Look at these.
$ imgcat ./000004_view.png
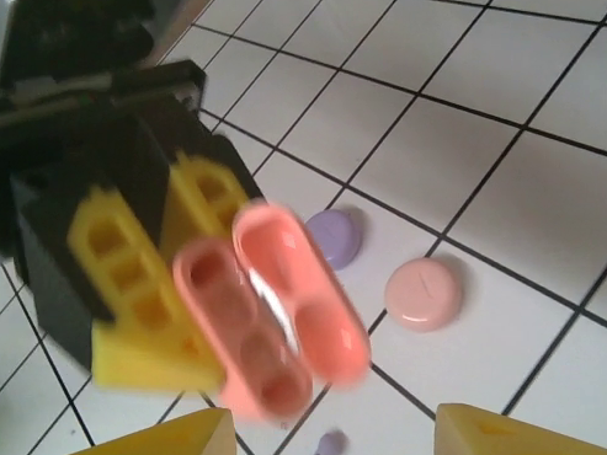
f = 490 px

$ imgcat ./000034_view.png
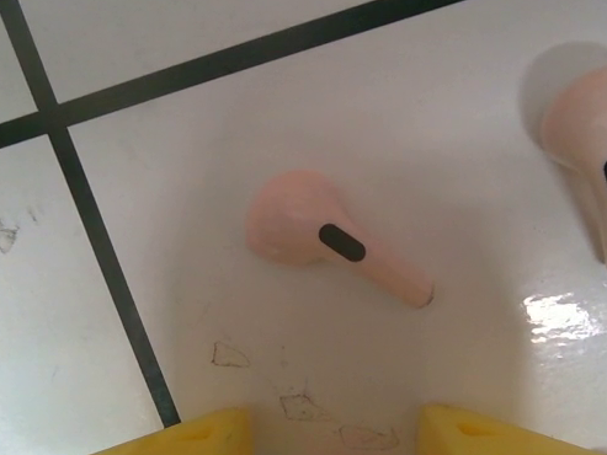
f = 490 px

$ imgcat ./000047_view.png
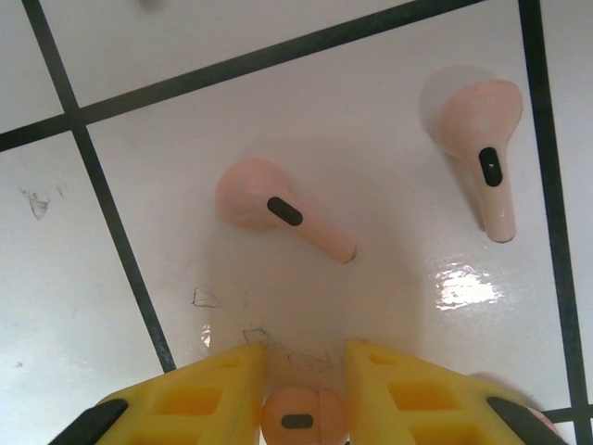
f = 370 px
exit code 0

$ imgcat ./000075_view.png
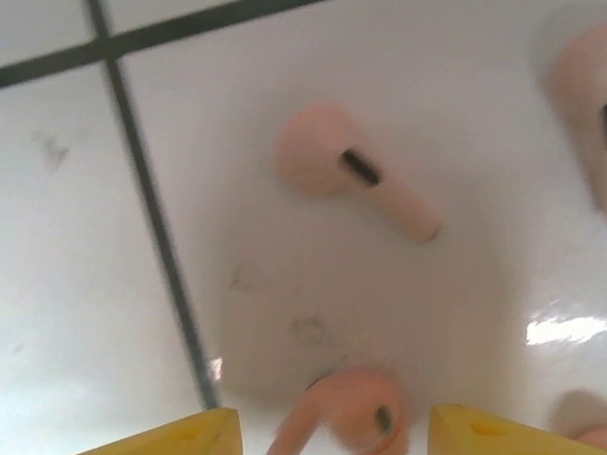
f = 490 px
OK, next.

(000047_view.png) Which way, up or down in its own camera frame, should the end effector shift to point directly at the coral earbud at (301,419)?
down

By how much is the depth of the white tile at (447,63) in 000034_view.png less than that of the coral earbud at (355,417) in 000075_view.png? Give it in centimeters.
2.3 cm

